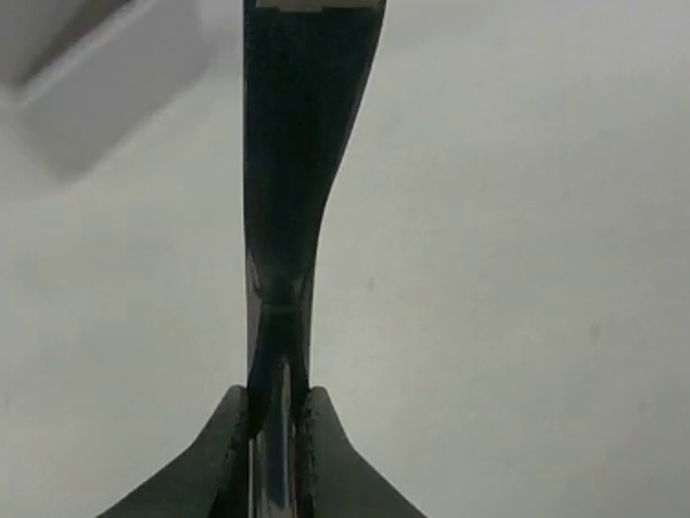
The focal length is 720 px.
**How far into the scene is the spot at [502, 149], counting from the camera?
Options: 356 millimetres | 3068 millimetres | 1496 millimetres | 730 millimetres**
356 millimetres

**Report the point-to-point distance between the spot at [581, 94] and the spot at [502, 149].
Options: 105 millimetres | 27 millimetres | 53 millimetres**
53 millimetres

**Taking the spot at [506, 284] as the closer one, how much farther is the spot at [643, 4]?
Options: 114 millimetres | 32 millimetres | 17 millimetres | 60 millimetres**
60 millimetres

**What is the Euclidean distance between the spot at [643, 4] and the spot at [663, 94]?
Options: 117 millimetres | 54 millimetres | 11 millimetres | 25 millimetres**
54 millimetres

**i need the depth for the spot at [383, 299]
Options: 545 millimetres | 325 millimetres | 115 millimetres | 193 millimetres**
325 millimetres

